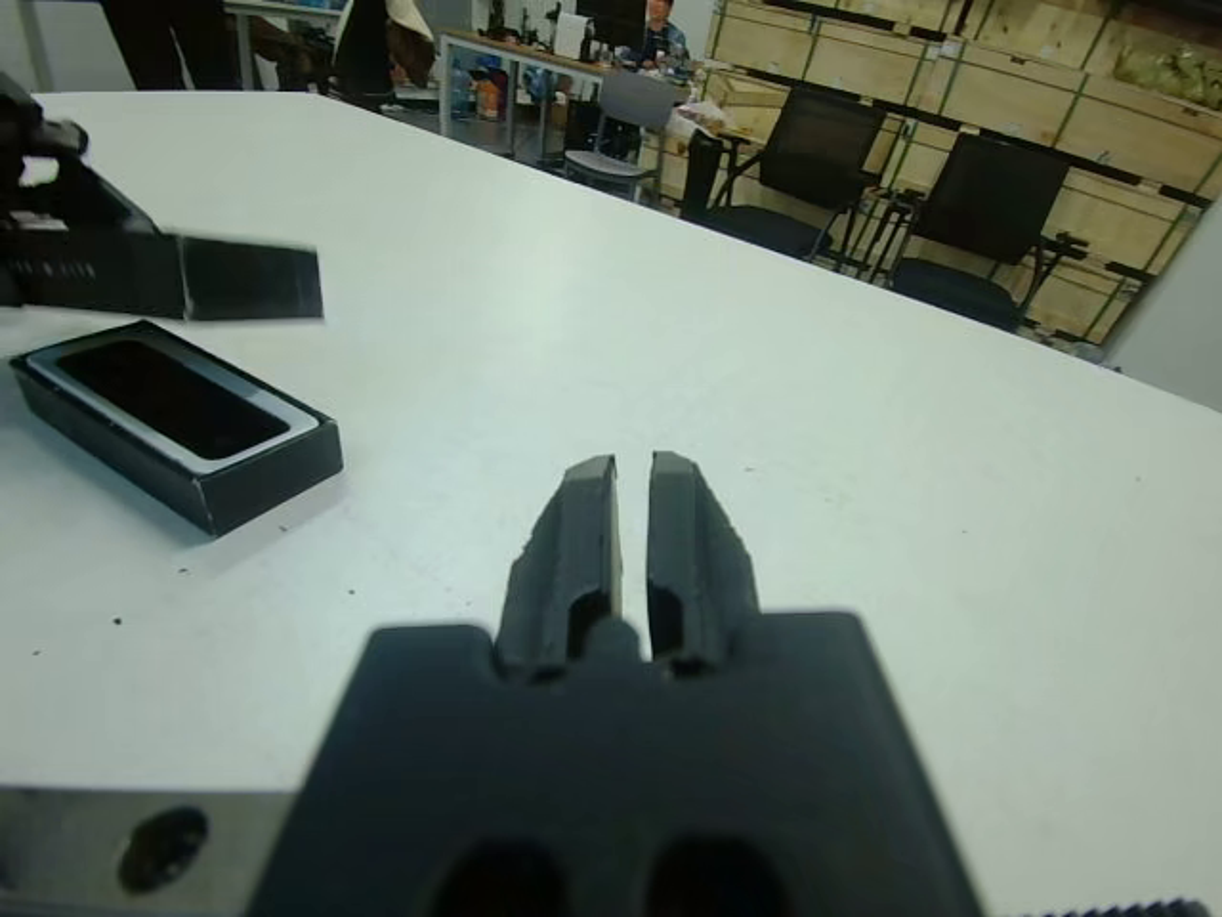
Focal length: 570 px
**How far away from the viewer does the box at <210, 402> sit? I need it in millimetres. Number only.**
190

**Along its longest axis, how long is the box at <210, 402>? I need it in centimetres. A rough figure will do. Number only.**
11

